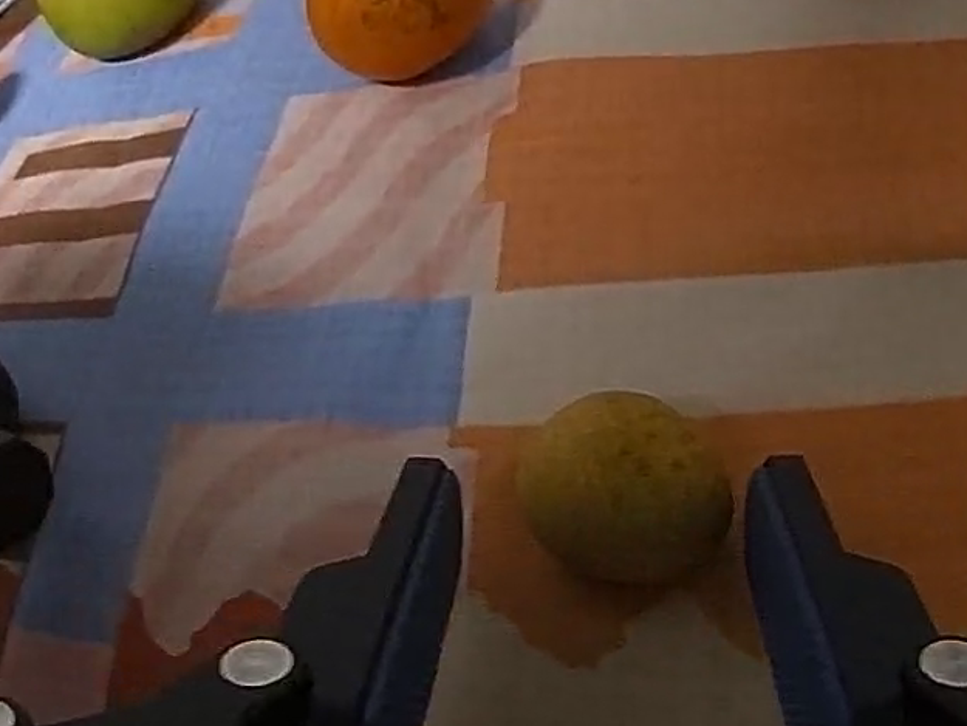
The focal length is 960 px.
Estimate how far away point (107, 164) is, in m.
0.204
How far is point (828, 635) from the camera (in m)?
0.083
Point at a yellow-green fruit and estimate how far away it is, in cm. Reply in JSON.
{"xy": [627, 491], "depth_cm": 11.5}
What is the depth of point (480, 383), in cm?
15.1
